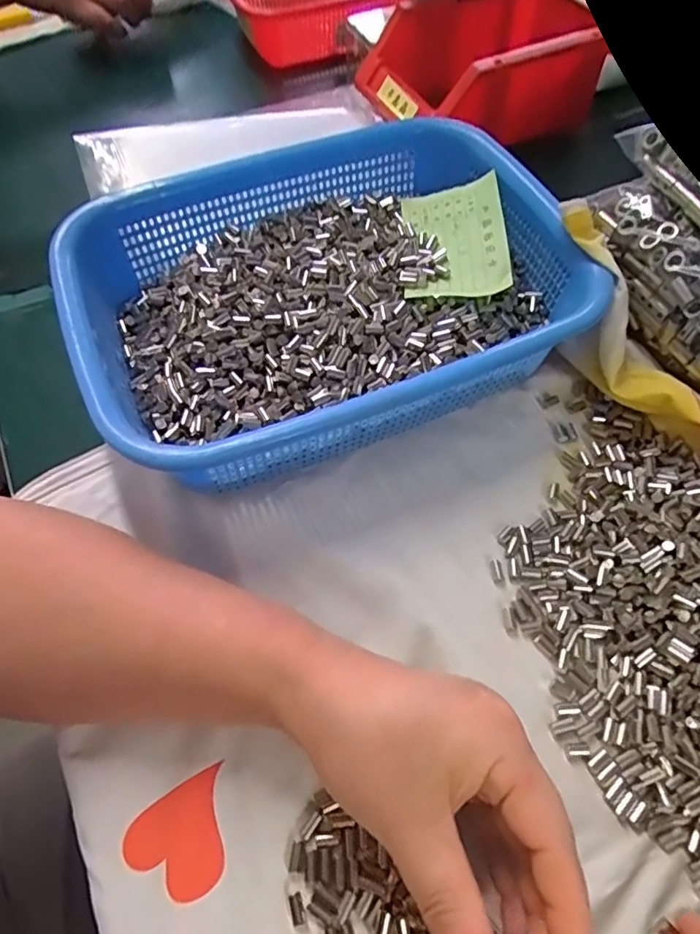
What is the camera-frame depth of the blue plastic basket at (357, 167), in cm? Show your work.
Edges: (95, 428), (612, 276)
Real size across the line of sight ≈ 32.6 cm
Apparent size = √((612 - 95)² + (428 - 276)²) = 539 px
Focal length ≈ 560 px
Distance = focal length · real size / apparent size = 560 · 32.6 / 539 = 33.9 cm
